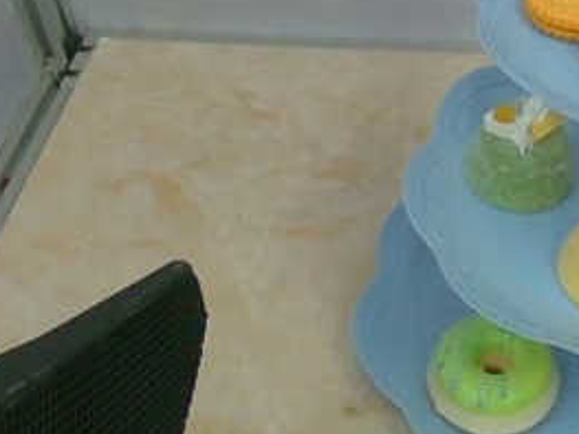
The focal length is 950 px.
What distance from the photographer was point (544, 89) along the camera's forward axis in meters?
0.356

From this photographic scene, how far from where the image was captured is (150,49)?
759 mm

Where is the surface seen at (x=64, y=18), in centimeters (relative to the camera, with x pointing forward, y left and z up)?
(79.9, 17.3, 16.0)

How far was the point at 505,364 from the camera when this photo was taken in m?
0.490

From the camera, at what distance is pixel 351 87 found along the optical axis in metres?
0.704

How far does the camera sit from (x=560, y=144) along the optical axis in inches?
17.79

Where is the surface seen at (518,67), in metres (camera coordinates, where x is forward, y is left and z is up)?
(0.365, -0.091, 0.059)

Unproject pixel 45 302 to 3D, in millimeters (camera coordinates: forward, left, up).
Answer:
(603, 138, -49)

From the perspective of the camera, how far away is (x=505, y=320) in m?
0.411

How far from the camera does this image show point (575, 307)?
424 millimetres

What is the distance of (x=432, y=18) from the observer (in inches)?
28.90

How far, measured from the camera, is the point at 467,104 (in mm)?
486
